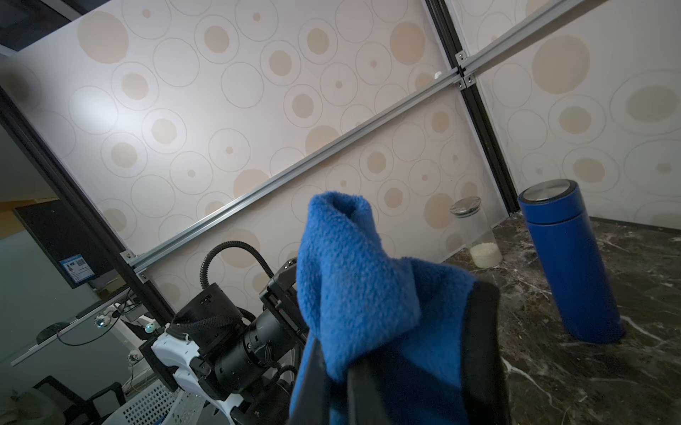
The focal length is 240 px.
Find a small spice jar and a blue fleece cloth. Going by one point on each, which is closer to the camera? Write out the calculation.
Small spice jar: at (481, 242), depth ≈ 55.9 cm
Blue fleece cloth: at (370, 309), depth ≈ 7.1 cm
Compare the depths: 7.1 < 55.9
Answer: blue fleece cloth
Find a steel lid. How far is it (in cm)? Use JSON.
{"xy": [466, 205], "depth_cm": 54.9}
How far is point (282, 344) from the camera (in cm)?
28.8
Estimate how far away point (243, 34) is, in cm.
59.7
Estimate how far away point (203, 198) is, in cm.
63.3
